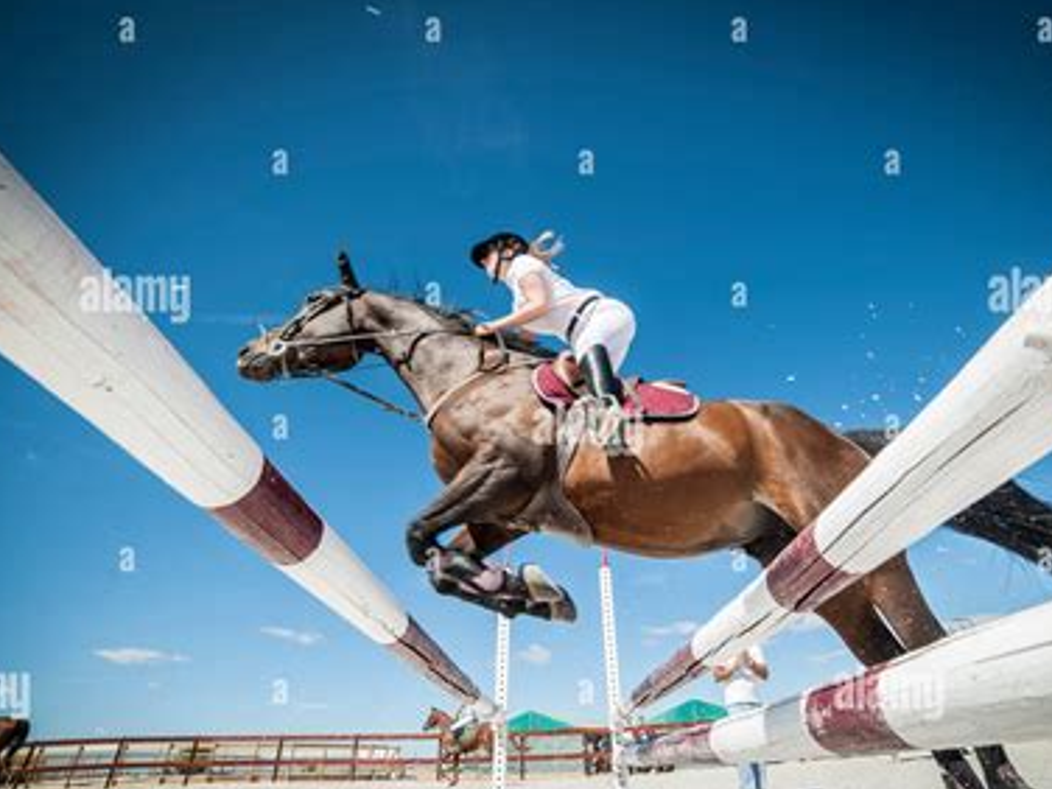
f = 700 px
> How far is the tall black riding boot at pixel (605, 398) to the horse at pixel (658, 499)?
Best guess: 1.1 feet.
> Given the tall black riding boot at pixel (605, 398) and the bridle at pixel (373, 339), return the one closer to the camera.
The tall black riding boot is in front.
> Please compare the horse at pixel (658, 499) and the white jump post at pixel (619, 770) and say which is nearer to the camera.
The horse is closest.
